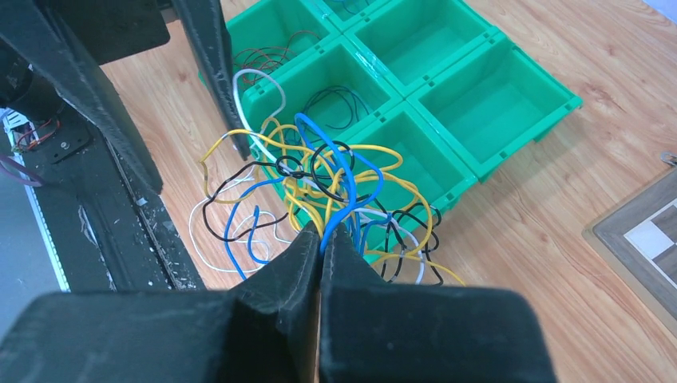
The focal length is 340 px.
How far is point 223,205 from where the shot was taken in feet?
1.508

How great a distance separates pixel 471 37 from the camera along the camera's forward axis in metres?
0.465

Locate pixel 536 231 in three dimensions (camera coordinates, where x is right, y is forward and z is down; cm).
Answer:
(23.5, 39.8, 4.9)

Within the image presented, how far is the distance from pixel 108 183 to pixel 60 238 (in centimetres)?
9.6

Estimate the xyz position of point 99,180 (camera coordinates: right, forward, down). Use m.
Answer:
(-0.343, 0.494, -0.013)

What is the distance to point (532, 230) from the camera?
1.309 ft

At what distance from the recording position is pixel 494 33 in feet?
1.289

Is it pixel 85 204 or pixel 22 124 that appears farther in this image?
pixel 22 124

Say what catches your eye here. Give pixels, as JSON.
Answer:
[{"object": "cables", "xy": [335, 183]}]

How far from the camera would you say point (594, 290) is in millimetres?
372

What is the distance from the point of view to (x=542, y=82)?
1.349 ft

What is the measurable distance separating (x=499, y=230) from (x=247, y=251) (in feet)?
1.012

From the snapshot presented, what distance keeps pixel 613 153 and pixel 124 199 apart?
64.4 cm

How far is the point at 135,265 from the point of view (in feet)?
1.465

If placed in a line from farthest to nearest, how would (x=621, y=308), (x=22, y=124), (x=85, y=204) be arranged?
(x=22, y=124) > (x=85, y=204) > (x=621, y=308)

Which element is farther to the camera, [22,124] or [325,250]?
[22,124]

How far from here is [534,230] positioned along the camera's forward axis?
39.9 cm

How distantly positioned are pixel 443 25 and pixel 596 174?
283 mm
